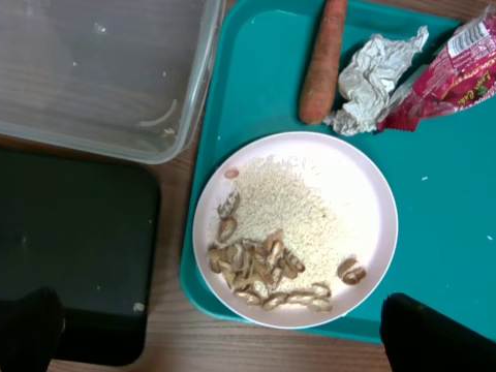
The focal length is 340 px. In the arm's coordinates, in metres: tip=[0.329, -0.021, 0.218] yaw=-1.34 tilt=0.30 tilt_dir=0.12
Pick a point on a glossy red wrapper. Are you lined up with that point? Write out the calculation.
Glossy red wrapper: pixel (481, 65)
Spot straight below the gripper: (214, 188)
Offset right in the image ≈ 0.219 m
Offset up in the image ≈ 0.108 m
Image right, in the arm's axes = (cos(yaw), sin(yaw)) = (cos(-1.34), sin(-1.34)) = (0.229, -0.973)
Image up, in the arm's axes = (-sin(yaw), cos(yaw)) = (0.973, 0.229)
Move = offset right * image right + offset up * image up = 0.219 * (0.229, -0.973) + 0.108 * (0.973, 0.229) = (0.155, -0.188) m
New position = tip + move = (0.329, -0.021) + (0.155, -0.188) = (0.484, -0.209) m
Distance to move = sqrt(0.155^2 + (-0.188)^2) = 0.244 m
Lined up (within 0.02 m)? 0.244 >= 0.02, so no
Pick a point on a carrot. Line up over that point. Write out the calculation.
Carrot: pixel (319, 87)
Spot straight below the gripper: (214, 188)
Offset right in the image ≈ 0.086 m
Offset up in the image ≈ 0.088 m
Image right, in the arm's axes = (cos(yaw), sin(yaw)) = (cos(-1.34), sin(-1.34)) = (0.229, -0.973)
Image up, in the arm's axes = (-sin(yaw), cos(yaw)) = (0.973, 0.229)
Move = offset right * image right + offset up * image up = 0.086 * (0.229, -0.973) + 0.088 * (0.973, 0.229) = (0.105, -0.064) m
New position = tip + move = (0.329, -0.021) + (0.105, -0.064) = (0.434, -0.085) m
Distance to move = sqrt(0.105^2 + (-0.064)^2) = 0.123 m
Lined up before moving (within 0.02 m)? 0.123 >= 0.02, so no
